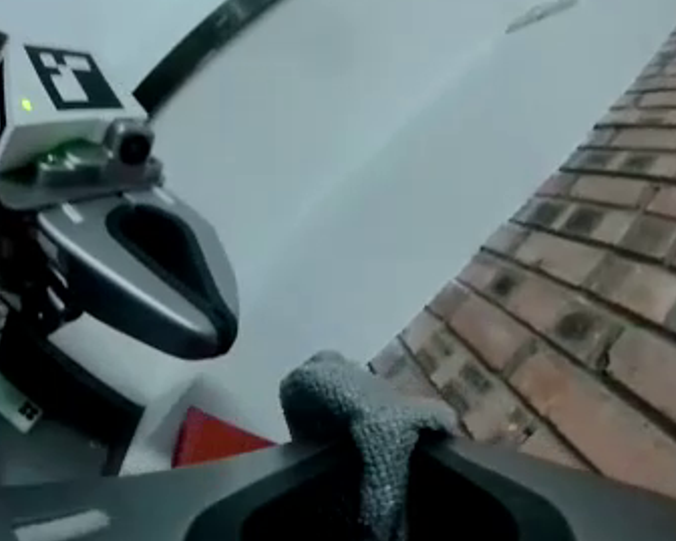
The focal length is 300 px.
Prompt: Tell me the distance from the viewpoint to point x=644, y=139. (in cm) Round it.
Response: 27cm

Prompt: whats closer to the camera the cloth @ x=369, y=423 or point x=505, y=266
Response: The cloth @ x=369, y=423

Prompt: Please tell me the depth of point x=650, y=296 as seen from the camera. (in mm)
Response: 174mm

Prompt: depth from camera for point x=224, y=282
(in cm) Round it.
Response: 16cm

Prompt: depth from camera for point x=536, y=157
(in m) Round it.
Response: 0.39m

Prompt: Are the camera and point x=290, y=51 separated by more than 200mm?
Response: Yes

